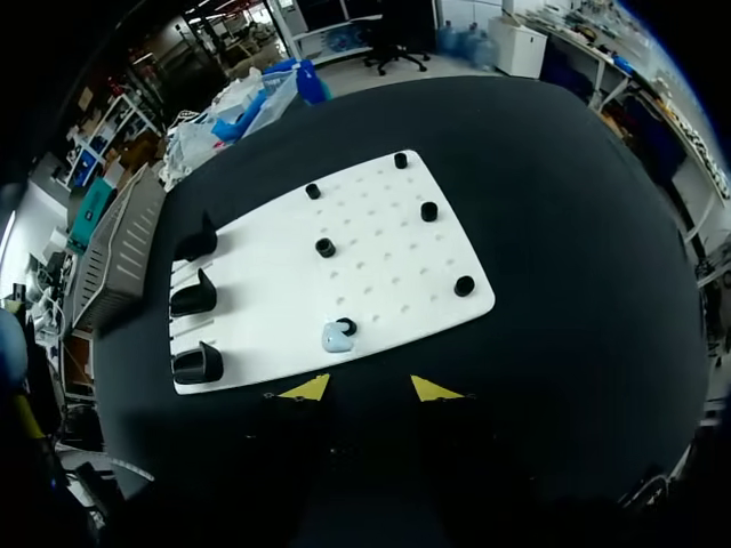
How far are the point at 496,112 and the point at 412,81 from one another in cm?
13.9

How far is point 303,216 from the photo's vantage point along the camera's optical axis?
0.637 ft

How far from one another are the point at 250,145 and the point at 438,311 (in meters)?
0.333

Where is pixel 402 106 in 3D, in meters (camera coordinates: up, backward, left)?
(0.225, -0.238, -0.040)

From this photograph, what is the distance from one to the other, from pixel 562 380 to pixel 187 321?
33.0cm

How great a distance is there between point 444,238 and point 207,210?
28.3 cm

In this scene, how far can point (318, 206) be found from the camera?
195 millimetres

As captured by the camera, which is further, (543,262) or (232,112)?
(232,112)

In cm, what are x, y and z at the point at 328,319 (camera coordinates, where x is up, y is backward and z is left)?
(-2.2, -16.4, 2.9)

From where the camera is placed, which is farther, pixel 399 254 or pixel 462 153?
pixel 462 153

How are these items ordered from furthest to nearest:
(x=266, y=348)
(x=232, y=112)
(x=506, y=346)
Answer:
1. (x=232, y=112)
2. (x=266, y=348)
3. (x=506, y=346)

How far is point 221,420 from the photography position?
16.2 cm

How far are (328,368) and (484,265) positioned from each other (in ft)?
0.442

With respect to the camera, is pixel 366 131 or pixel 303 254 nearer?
pixel 303 254

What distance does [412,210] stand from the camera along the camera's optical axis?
0.578 feet

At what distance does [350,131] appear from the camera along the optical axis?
23.5 cm

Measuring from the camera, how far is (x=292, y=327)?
0.167 m

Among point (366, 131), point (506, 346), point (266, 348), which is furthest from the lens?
point (366, 131)

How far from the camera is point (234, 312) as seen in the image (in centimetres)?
18.0

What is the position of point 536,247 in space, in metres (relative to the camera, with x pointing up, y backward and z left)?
(0.031, -0.157, -0.131)

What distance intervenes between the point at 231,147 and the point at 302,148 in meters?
0.161

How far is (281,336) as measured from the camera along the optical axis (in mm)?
166

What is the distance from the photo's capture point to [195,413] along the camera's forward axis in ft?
0.551
